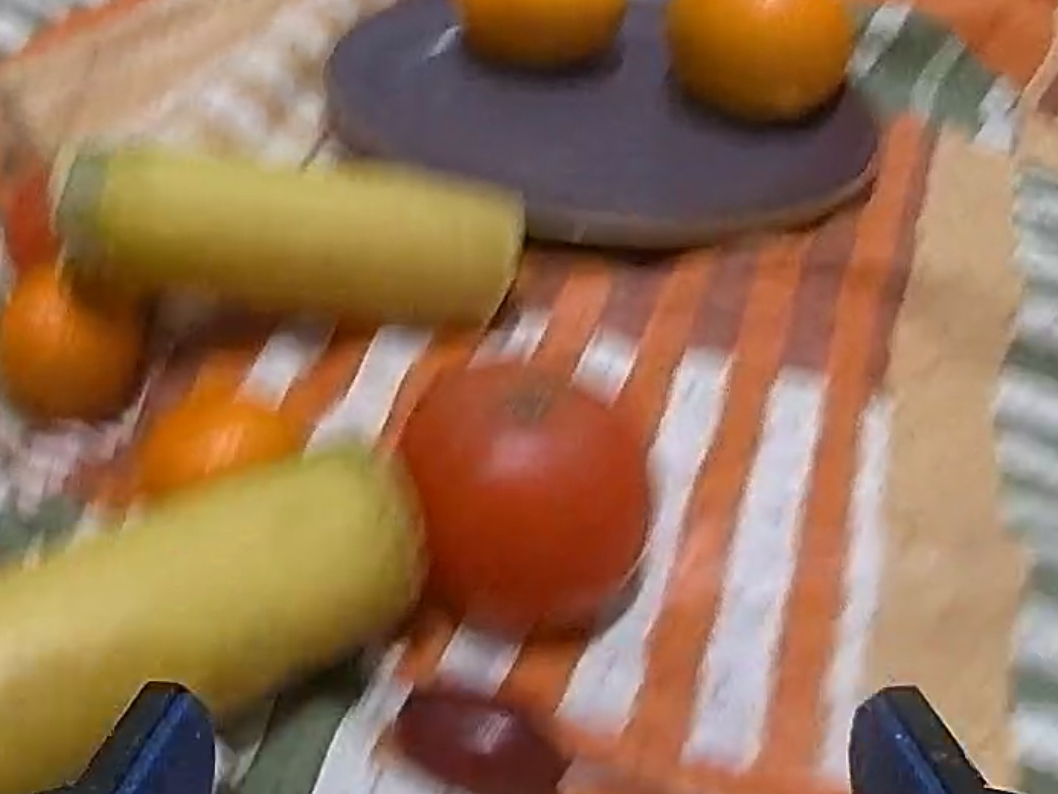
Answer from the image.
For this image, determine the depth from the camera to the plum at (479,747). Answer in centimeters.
around 14.3 centimeters
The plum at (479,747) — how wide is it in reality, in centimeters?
around 1.6 centimeters
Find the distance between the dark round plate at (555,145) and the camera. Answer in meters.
around 0.296 meters
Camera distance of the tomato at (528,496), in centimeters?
around 16.0 centimeters
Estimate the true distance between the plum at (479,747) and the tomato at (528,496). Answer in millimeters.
around 43 millimeters
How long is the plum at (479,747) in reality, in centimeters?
around 2.9 centimeters
